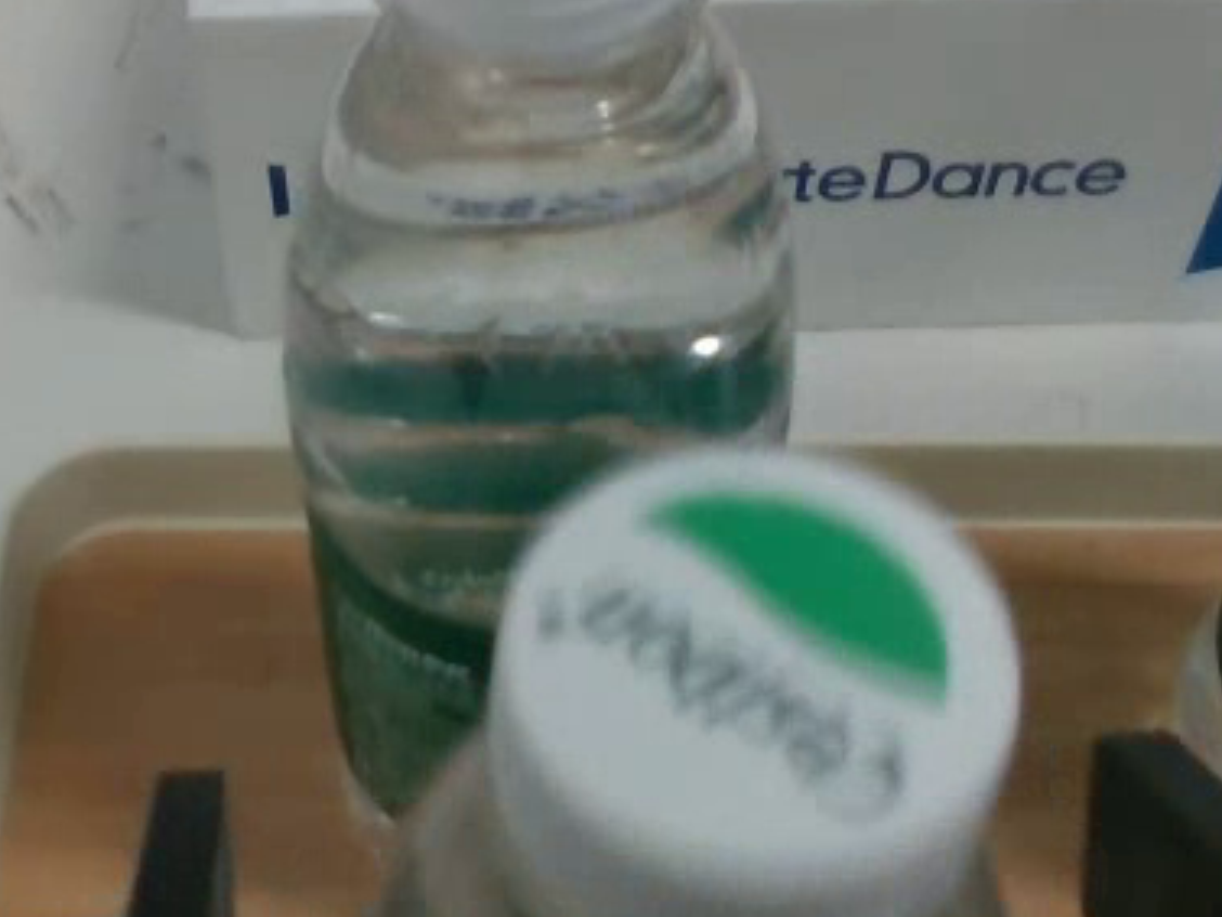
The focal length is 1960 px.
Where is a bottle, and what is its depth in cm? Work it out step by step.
Position in the image: (541, 278)
Edge pixels: (290, 315), (791, 315)
Apparent span = 791 - 290 = 501 px
Actual span ~ 5.4 cm
Distance from the camera = focal length * actual span / apparent span = 1960 * 5.4 / 501 = 21.1 cm
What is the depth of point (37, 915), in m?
0.32
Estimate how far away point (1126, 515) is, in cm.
34.9
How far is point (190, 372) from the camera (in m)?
0.39
